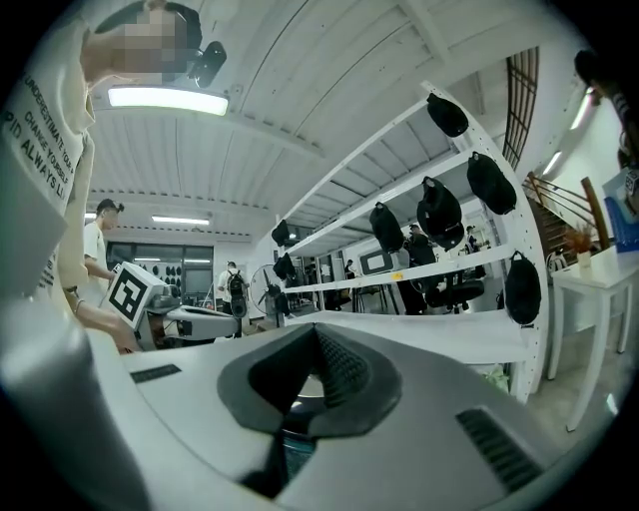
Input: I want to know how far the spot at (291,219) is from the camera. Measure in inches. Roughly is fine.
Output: The spot at (291,219) sits about 71 inches away.
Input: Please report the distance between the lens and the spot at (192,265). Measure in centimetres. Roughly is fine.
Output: 366 centimetres, roughly.
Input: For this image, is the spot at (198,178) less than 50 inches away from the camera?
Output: nope
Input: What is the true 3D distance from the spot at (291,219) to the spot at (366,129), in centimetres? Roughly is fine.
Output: Around 154 centimetres, point to point.
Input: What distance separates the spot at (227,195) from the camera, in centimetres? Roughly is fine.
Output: 266 centimetres.
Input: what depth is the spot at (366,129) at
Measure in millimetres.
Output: The camera is 1578 millimetres from the spot at (366,129).
